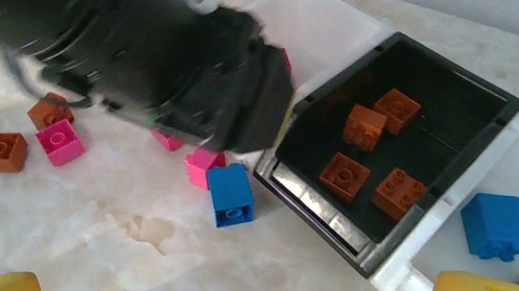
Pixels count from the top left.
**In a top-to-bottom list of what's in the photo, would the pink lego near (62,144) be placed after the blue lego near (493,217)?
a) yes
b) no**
b

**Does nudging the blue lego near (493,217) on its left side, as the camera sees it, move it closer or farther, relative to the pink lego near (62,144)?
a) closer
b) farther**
b

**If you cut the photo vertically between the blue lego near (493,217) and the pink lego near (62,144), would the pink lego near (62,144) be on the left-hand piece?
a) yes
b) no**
a

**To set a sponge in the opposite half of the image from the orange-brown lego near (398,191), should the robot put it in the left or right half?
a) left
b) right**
a

